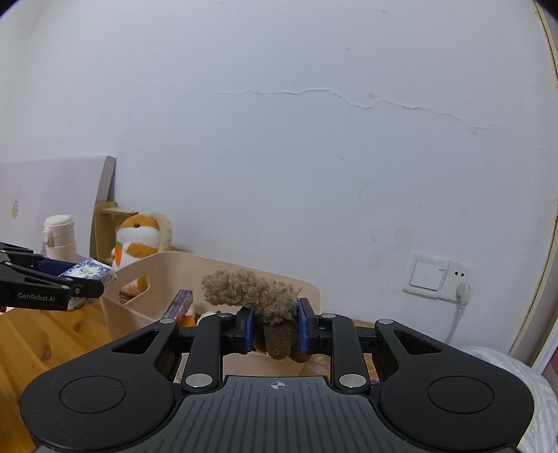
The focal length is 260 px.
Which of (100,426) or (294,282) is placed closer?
(100,426)

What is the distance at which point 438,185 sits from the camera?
43.5 centimetres

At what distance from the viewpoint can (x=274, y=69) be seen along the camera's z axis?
461 mm

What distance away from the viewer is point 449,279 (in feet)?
1.520

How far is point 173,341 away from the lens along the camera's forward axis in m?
0.082

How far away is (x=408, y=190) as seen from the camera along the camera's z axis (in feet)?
1.491

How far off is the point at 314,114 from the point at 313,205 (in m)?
0.186

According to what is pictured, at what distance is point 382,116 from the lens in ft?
1.422

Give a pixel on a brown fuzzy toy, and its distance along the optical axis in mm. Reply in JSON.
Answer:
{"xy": [255, 296], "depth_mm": 122}

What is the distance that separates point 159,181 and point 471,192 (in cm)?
71.7

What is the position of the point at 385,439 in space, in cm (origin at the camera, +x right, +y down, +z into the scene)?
(2.1, 3.8, 3.7)

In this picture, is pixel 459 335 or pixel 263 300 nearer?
pixel 263 300

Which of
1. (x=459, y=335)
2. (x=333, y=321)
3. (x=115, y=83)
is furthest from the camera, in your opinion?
(x=115, y=83)

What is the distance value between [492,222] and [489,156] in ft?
0.457

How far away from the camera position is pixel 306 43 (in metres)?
0.429

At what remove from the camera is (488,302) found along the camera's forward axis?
44.8 centimetres

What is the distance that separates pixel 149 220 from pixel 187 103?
0.965ft

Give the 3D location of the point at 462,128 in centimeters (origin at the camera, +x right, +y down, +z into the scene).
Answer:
(37.3, -23.6, 38.9)
